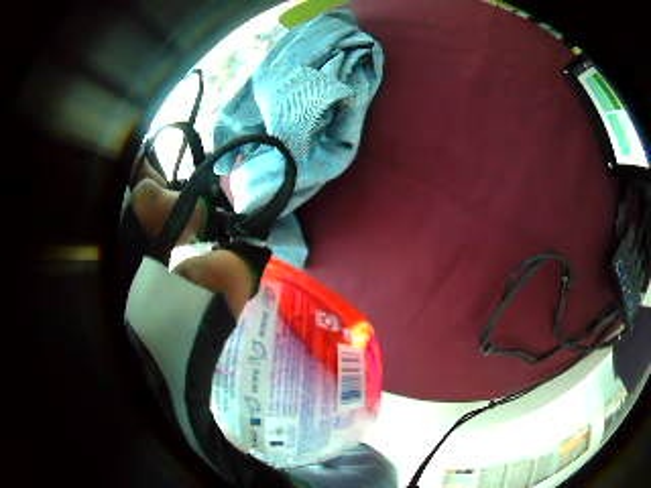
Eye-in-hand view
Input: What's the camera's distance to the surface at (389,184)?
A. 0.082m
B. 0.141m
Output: B. 0.141m
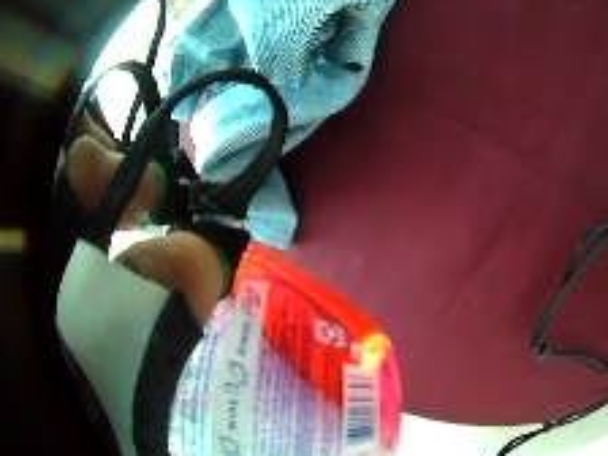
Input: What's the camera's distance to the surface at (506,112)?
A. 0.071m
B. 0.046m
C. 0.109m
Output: A. 0.071m
